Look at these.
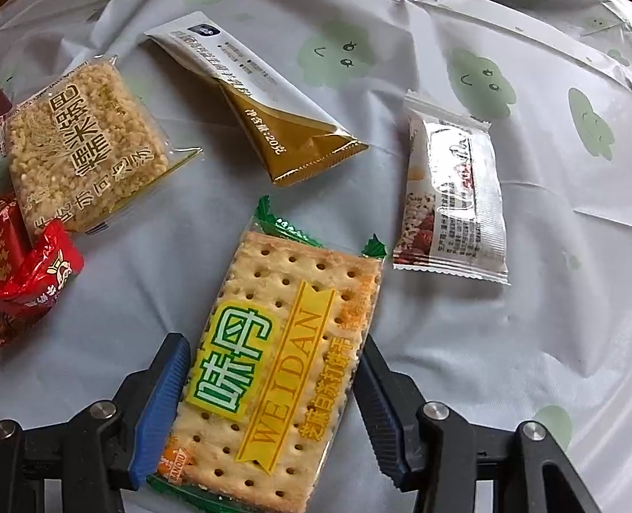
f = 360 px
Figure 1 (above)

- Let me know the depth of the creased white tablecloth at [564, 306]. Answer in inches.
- 5.1 inches
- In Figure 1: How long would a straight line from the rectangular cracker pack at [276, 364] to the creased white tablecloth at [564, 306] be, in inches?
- 5.0 inches
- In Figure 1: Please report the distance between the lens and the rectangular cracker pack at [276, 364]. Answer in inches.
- 4.0 inches
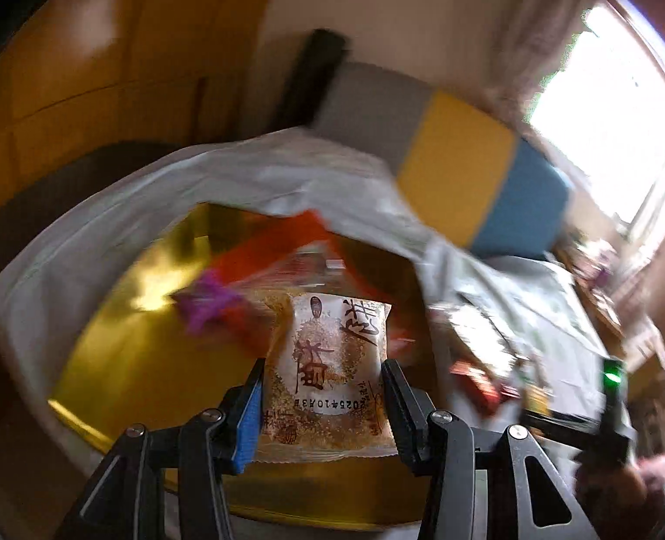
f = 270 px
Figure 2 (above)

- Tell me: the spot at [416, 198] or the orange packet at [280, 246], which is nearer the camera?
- The orange packet at [280, 246]
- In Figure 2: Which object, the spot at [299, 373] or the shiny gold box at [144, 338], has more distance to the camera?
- The shiny gold box at [144, 338]
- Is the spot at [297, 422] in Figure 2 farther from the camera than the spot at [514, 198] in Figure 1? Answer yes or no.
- No
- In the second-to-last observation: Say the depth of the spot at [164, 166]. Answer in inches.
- 5.0 inches
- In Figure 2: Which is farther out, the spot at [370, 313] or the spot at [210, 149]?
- The spot at [210, 149]
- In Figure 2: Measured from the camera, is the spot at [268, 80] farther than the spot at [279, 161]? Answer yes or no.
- Yes
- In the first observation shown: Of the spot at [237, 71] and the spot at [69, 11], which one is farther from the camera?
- The spot at [69, 11]
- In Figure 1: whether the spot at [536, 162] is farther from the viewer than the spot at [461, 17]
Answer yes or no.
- No
